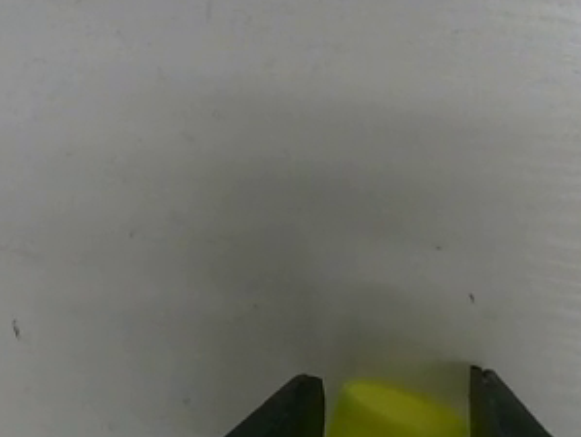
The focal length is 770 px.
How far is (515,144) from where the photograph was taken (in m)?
0.138

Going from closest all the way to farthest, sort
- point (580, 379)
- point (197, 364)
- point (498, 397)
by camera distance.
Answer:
point (498, 397), point (580, 379), point (197, 364)

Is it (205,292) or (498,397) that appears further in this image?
(205,292)

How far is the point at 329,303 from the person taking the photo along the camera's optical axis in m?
0.153

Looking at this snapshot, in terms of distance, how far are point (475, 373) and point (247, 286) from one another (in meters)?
0.049

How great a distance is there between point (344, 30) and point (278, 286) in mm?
51

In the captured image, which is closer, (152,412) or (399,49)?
(399,49)

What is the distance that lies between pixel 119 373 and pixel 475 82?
3.76 inches

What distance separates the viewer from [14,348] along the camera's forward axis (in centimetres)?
17.5

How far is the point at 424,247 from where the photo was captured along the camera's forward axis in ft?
0.479

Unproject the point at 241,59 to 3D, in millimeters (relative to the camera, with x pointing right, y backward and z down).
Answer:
(-8, -151, -30)

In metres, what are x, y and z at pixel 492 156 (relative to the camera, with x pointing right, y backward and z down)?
(0.037, -0.140, -0.012)

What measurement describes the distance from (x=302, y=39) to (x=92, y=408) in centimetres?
9.1

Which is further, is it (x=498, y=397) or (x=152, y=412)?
(x=152, y=412)

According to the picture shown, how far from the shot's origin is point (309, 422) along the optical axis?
130 millimetres

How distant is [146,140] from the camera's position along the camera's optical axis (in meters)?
0.159

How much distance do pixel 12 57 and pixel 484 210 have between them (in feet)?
0.318

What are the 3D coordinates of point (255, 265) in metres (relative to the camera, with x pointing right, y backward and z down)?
(-0.007, -0.156, 0.009)

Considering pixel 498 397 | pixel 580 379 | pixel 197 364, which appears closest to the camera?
pixel 498 397

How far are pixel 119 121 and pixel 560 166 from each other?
86 mm

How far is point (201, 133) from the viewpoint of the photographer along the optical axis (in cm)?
15.5

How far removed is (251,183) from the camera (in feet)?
0.505

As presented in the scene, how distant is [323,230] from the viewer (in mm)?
151
